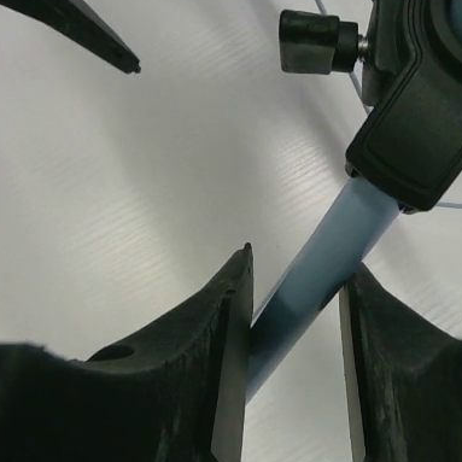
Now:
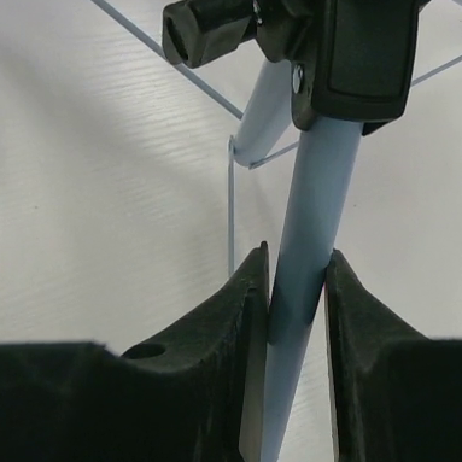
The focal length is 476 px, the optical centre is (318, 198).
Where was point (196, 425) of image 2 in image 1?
on the gripper
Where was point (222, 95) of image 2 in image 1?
hidden
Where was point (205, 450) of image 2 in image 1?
on the gripper
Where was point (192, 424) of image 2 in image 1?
on the gripper
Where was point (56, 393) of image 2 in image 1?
on the gripper
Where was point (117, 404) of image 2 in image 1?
on the gripper
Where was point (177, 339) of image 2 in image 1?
on the gripper
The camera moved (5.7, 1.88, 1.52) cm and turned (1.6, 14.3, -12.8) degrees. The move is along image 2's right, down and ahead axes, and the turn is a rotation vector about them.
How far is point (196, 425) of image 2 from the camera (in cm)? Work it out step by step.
Same point in image 1: it moves with the camera, so can't triangulate
Estimated depth ≈ 6.4 cm
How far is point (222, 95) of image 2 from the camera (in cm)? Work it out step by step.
Same point in image 1: hidden, so can't triangulate
Estimated depth ≈ 30.8 cm
